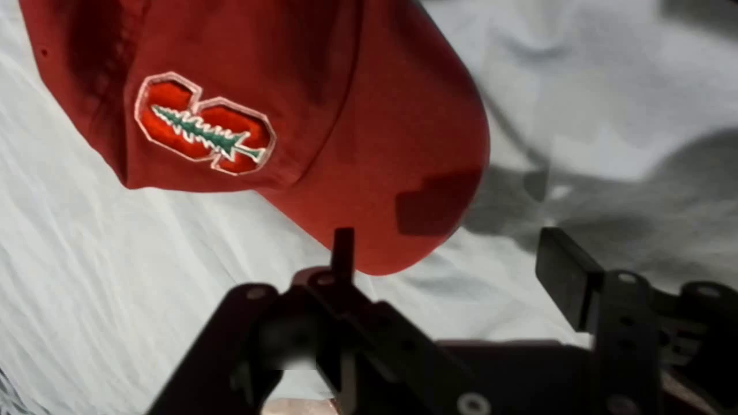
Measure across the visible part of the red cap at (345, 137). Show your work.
Actual size ≈ 18.6 cm
Endpoints: (84, 137), (488, 137)
Size in pixels = 488 - 84 = 404 px
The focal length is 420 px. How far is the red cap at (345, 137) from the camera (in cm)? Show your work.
Depth = focal length × actual size / size in pixels = 420 × 18.6 / 404 = 19.3 cm
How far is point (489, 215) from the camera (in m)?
0.20
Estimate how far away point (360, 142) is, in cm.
19.1
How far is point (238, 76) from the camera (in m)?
0.17
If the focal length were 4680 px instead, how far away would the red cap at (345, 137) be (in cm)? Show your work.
Depth = focal length × actual size / size in pixels = 4680 × 18.6 / 404 = 215.5 cm
